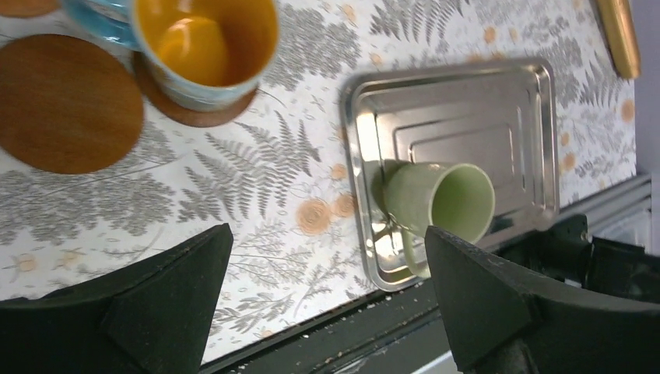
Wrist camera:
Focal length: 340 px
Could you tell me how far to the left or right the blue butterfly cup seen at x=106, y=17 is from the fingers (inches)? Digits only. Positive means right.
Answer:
-6.4
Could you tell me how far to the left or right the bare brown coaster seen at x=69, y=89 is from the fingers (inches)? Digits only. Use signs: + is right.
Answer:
-8.2
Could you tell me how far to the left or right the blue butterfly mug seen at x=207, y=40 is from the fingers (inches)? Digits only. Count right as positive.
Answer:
-4.2
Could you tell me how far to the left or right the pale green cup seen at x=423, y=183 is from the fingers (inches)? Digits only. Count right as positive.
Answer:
+3.7
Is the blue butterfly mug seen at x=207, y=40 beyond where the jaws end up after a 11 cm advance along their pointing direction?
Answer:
Yep.
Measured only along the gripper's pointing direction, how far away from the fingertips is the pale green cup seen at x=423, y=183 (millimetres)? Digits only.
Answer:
141
